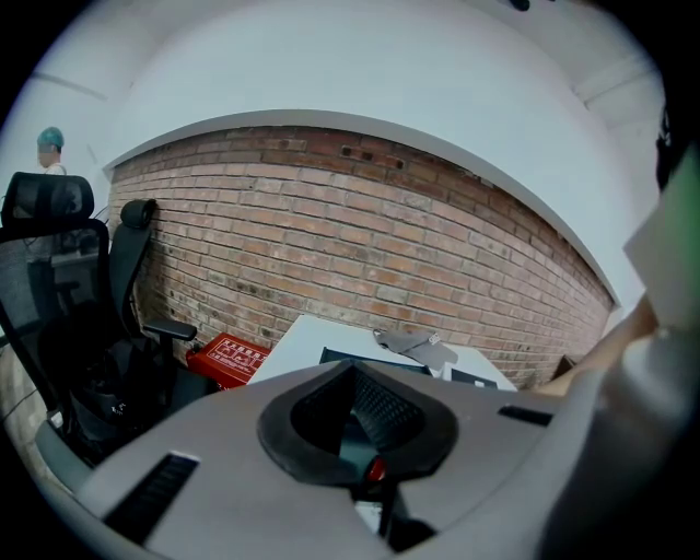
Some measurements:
What distance is point [384, 170] from the camera at?
20.2 inches.
Tell me the distance from the viewpoint to point [447, 284].
23.0 inches.
If I'm looking through this camera, how far away is point [436, 158]?
19.3 inches.
Estimate how far from the lens point [209, 382] is.
18.0 inches.
Has point [263, 279] got more than 14 inches of space between it and the camera?
Yep.
